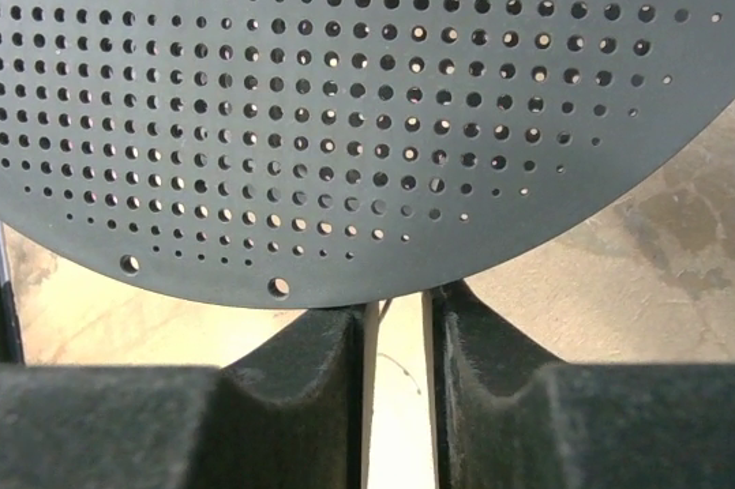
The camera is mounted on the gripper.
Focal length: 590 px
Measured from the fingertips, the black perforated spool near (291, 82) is 0.07 meters away.
